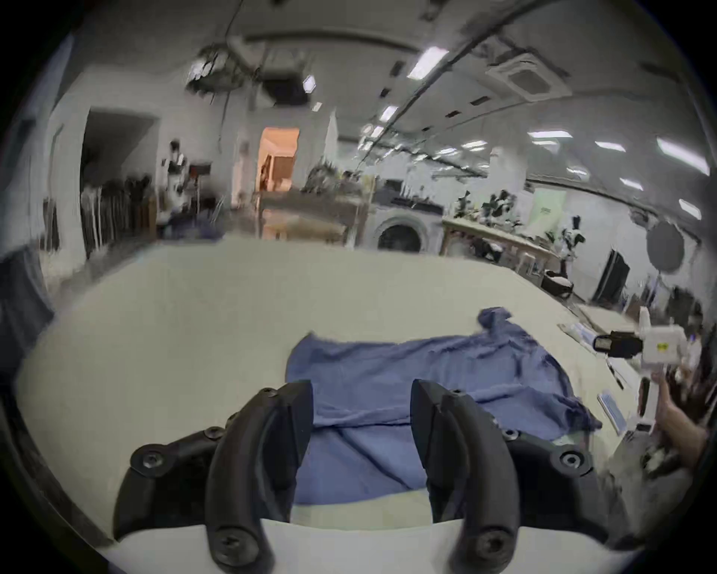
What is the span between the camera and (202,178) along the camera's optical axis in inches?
150.11

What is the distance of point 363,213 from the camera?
1.517m

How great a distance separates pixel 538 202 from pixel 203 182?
8333 mm

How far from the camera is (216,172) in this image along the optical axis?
4.394m

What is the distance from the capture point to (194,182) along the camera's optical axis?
3.618 meters

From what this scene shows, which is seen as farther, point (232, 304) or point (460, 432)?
point (232, 304)

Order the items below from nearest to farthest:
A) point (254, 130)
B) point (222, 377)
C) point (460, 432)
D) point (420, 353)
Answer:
point (460, 432) → point (222, 377) → point (420, 353) → point (254, 130)

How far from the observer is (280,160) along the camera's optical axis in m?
5.237

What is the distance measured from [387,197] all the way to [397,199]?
0.081m

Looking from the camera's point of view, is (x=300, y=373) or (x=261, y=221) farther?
(x=261, y=221)

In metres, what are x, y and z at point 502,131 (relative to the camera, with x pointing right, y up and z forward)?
(4.583, 4.985, 4.536)

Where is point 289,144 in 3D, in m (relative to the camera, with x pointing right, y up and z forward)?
(-1.996, 4.144, 5.027)

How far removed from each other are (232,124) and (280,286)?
6299 millimetres

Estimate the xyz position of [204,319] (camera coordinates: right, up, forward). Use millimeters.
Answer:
(-333, -69, 380)

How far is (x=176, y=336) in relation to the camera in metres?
0.315

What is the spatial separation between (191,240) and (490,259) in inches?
191.40

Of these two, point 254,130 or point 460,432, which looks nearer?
point 460,432

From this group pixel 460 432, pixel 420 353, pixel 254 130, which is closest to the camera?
pixel 460 432

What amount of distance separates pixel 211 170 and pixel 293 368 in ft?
21.519

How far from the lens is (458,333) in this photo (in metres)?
0.499

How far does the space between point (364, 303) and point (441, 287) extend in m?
0.345

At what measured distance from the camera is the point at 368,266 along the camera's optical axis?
82.5 cm

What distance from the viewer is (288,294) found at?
1.773ft
